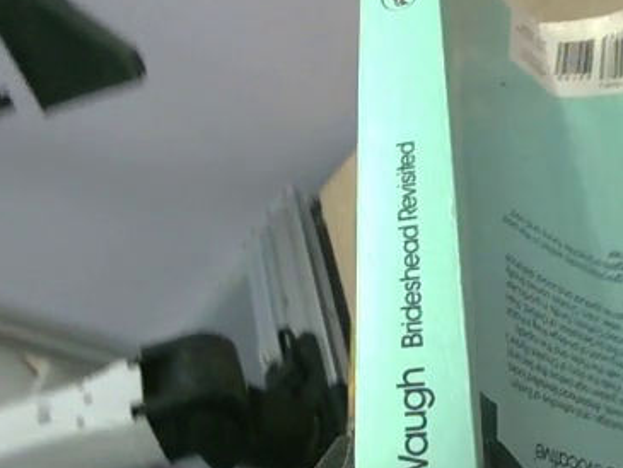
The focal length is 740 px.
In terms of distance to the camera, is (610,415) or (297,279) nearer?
(610,415)

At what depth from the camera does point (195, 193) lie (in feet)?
2.612

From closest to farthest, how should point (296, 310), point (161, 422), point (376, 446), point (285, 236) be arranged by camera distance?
1. point (376, 446)
2. point (161, 422)
3. point (296, 310)
4. point (285, 236)

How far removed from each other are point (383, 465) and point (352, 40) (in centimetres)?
63.0

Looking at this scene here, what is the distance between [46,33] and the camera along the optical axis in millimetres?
325

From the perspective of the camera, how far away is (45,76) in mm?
339

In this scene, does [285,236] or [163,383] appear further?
[285,236]

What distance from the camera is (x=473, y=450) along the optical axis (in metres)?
0.111

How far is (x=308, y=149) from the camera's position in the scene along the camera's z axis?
0.772m

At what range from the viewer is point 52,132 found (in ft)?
2.417

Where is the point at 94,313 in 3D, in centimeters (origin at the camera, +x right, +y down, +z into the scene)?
(-24.1, 9.1, 88.7)

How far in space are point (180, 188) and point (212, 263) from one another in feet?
0.353

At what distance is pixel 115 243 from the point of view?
826mm

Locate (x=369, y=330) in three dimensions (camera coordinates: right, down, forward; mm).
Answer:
(10, 17, 128)

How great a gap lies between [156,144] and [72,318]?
257mm

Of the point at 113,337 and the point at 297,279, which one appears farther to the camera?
the point at 113,337

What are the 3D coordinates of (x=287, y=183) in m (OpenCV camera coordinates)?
(-0.022, -0.053, 0.799)

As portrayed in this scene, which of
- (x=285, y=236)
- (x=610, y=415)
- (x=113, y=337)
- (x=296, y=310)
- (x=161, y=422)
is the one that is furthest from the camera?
(x=113, y=337)

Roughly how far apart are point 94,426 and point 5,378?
17.29 inches

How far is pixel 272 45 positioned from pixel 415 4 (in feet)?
1.777

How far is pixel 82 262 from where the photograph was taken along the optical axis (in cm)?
83.8

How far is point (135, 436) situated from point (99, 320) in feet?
1.248

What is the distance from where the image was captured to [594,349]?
0.175 m
